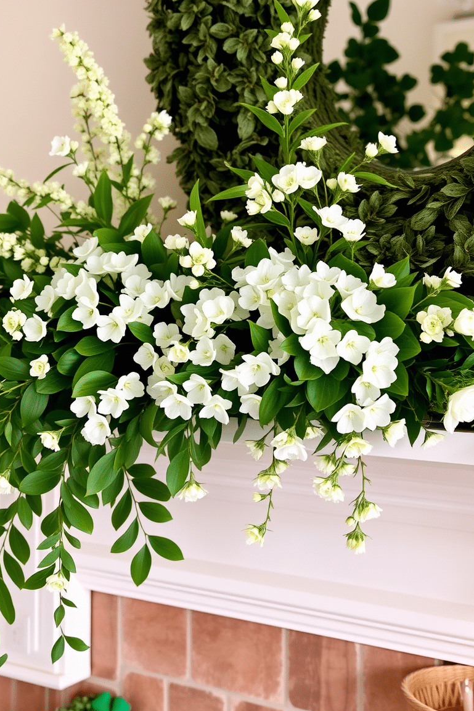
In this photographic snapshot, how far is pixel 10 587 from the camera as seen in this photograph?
121 centimetres

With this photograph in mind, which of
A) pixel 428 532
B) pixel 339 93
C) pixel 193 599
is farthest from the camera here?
pixel 339 93

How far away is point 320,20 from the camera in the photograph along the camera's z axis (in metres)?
0.99

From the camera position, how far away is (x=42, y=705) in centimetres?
127

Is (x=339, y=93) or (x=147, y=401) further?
(x=339, y=93)

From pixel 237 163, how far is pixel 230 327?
32 centimetres

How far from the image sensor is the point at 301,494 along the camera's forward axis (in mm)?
912

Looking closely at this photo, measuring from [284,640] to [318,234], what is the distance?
0.60 metres

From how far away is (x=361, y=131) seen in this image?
1624 mm

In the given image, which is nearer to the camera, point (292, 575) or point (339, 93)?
point (292, 575)

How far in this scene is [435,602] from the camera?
0.85 metres

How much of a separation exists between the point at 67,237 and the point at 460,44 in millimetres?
1083

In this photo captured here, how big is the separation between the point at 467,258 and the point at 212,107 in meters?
0.38

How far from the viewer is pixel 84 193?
122 centimetres

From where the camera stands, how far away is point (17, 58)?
1.32 meters

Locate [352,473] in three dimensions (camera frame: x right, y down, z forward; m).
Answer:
(0.10, 0.10, 0.62)

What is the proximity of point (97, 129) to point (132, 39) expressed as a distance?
14.7 inches

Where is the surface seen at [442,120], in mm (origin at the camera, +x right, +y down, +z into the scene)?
(478, -545, 1733)

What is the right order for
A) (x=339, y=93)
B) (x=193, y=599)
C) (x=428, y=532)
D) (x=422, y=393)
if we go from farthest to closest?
(x=339, y=93) > (x=193, y=599) > (x=428, y=532) > (x=422, y=393)

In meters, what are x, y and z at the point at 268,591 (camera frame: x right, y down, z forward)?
(0.04, 0.31, 0.94)

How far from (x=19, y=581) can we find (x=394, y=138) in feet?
1.83

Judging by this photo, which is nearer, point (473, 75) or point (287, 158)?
point (287, 158)

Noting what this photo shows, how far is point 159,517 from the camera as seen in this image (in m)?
0.69
